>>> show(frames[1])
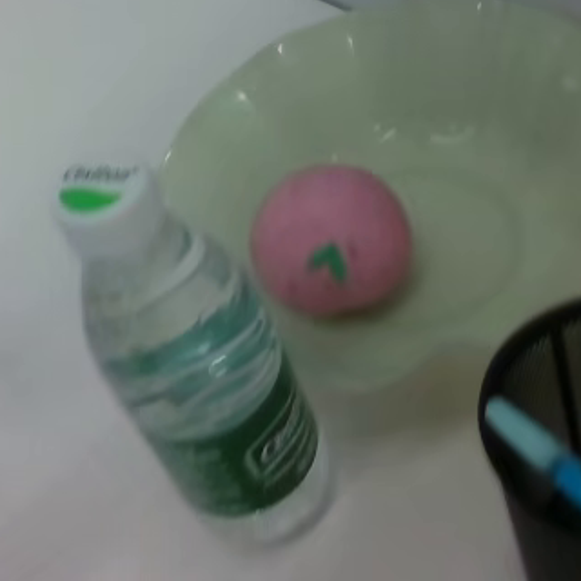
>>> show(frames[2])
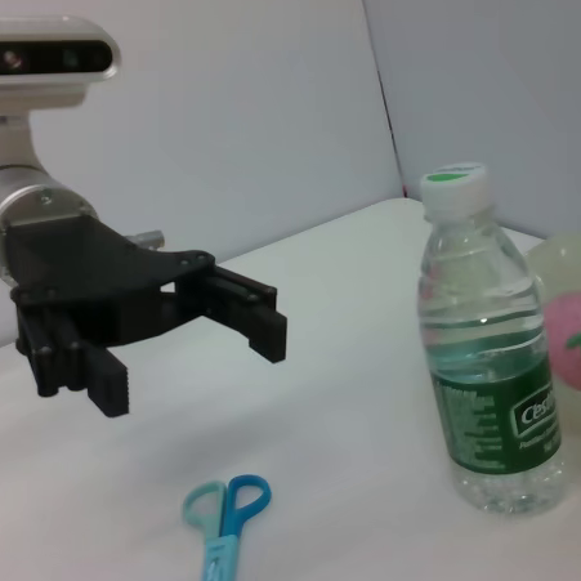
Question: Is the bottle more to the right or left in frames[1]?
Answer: Left.

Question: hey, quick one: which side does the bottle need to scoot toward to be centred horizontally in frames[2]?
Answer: Left.

